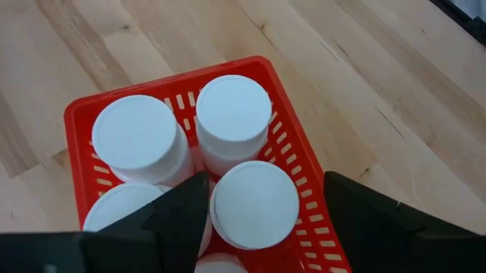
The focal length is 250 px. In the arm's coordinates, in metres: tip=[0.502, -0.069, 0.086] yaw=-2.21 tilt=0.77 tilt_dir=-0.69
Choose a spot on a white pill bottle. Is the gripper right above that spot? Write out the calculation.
White pill bottle: pixel (254, 205)
Where the gripper would land: (267, 181)
Gap right in the image ~ -0.007 m
Gap up in the image ~ -0.011 m
Image right, in the arm's axes = (cos(yaw), sin(yaw)) = (cos(-2.21), sin(-2.21)) = (-0.597, -0.803)
Image up, in the arm's axes = (-sin(yaw), cos(yaw)) = (0.803, -0.597)
Move = gap right * image right + gap up * image up = -0.007 * (-0.597, -0.803) + (-0.011) * (0.803, -0.597) = (-0.005, 0.012) m
Target = tip + move = (0.502, -0.069) + (-0.005, 0.012) = (0.497, -0.057) m
Distance to move = sqrt((-0.005)**2 + 0.012**2) = 0.013 m
Lined up (within 0.02 m)? 0.013 < 0.02, so yes
